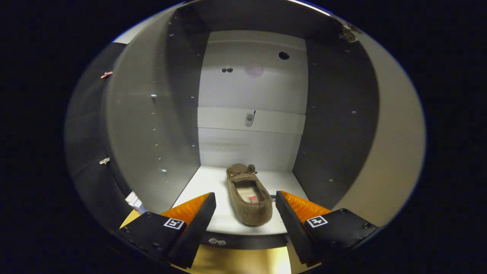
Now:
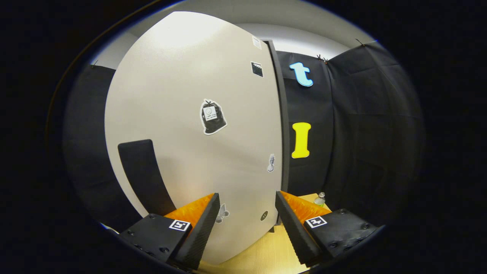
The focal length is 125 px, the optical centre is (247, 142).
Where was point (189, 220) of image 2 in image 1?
on the gripper
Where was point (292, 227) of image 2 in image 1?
on the gripper
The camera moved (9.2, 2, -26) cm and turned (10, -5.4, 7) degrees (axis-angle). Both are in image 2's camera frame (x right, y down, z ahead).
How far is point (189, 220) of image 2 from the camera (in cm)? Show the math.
Same point in image 1: it moves with the camera, so can't triangulate
Depth by eye ≈ 7.7 cm
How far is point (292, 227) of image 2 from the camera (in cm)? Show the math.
Same point in image 1: it moves with the camera, so can't triangulate
Depth by eye ≈ 7.5 cm
